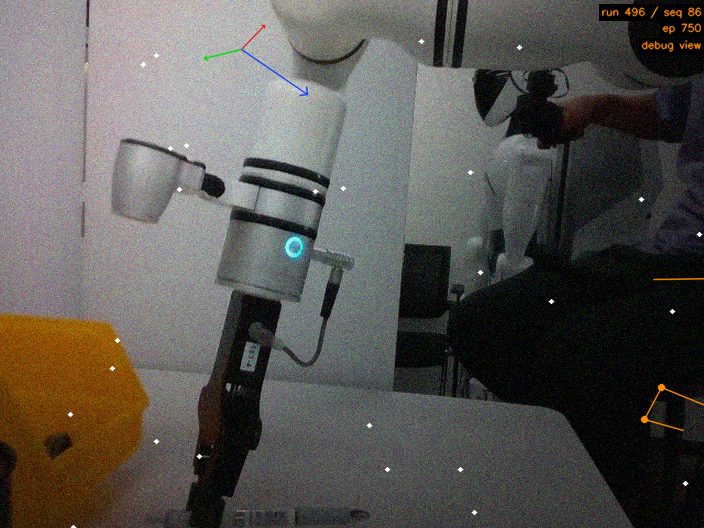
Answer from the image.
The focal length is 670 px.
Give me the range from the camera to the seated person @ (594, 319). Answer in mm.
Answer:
Looks like 1021 mm.
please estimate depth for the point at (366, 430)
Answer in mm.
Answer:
Roughly 671 mm from the viewpoint.
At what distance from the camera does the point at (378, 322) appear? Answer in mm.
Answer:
Approximately 814 mm.
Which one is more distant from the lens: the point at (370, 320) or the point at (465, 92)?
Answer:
I'd go with the point at (465, 92).
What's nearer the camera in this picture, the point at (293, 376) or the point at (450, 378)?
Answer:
The point at (293, 376), I think.
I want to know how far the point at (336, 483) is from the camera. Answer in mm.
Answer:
Around 548 mm.
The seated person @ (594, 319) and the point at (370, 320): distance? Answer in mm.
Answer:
Roughly 404 mm.
